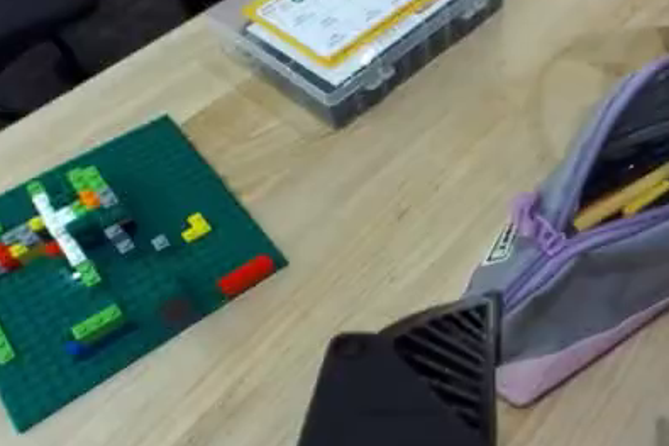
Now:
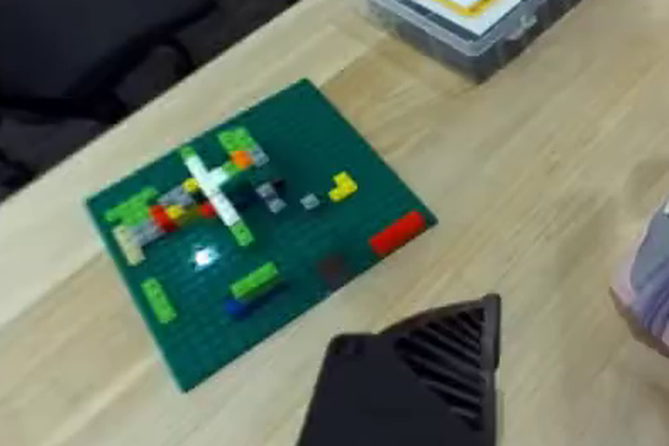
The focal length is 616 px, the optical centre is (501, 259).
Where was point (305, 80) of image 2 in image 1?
[166, 117]
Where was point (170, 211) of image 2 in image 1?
[13, 249]
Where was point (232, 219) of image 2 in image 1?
[78, 259]
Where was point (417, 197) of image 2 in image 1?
[270, 240]
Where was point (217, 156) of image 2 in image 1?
[65, 195]
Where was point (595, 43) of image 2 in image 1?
[450, 94]
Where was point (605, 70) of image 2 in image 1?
[457, 121]
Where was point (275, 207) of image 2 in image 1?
[123, 248]
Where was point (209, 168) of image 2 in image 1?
[56, 207]
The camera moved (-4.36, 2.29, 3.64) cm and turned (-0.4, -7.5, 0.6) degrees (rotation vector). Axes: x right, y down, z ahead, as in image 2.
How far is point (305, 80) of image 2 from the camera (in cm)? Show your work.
Same point in image 1: (166, 117)
Lens distortion: small
With the camera's turn undone = (166, 117) rotated by (0.4, 7.5, -0.6) degrees = (262, 124)
Shift in y = 124 − 80 = 44 px
Pixels from centre = 124 − 259 = -135 px
Depth = (focal length × move down − pixels from centre × move ahead) ÷ shift = (616 × 2.29 − (-135) × 3.64) ÷ 44 = (1410.64 − (-491.4)) ÷ 44 = 1902.04 ÷ 44 = 43.2 cm
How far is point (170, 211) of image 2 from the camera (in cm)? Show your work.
Same point in image 1: (13, 249)
Lens distortion: small
With the camera's turn undone = (13, 249) rotated by (0.4, 7.5, -0.6) degrees = (132, 250)
Shift in y = 250 − 211 = 39 px
Pixels from centre = 250 − 259 = -9 px
Depth = (focal length × move down − pixels from centre × move ahead) ÷ shift = (616 × 2.29 − (-9) × 3.64) ÷ 39 = (1410.64 − (-32.76)) ÷ 39 = 1443.4 ÷ 39 = 37.0 cm
